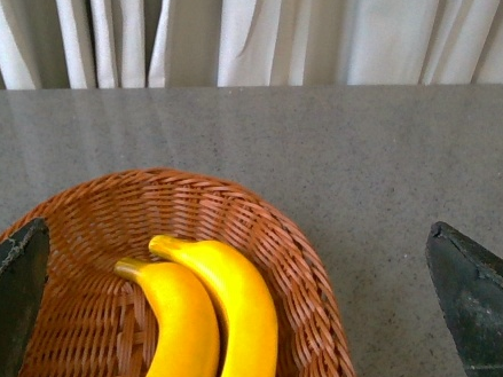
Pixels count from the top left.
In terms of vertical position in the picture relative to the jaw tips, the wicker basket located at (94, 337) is further down.
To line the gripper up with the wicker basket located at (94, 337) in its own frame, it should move 0.084m left and 0.218m down.
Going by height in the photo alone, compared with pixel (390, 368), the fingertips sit higher.
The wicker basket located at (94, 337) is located 0.267m from the end effector's fingertips.
